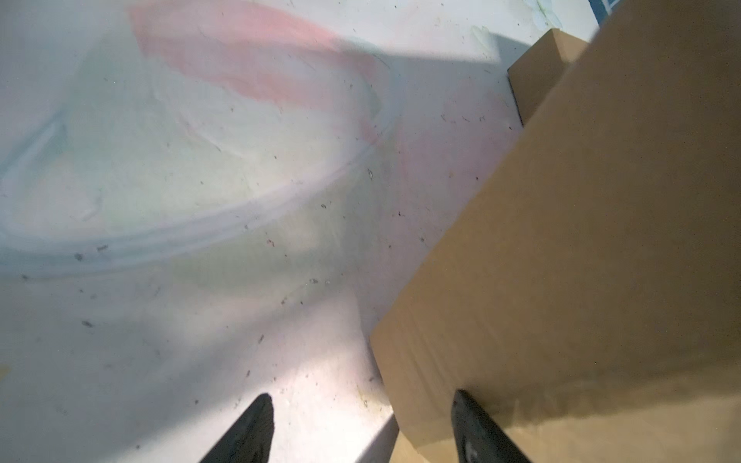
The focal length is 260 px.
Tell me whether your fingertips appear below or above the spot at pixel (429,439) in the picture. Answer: above
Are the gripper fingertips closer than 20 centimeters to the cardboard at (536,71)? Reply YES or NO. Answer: NO
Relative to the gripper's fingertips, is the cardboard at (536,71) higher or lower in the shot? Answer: higher
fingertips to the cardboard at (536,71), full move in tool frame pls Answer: right 19.9 centimeters, up 12.7 centimeters and forward 27.7 centimeters
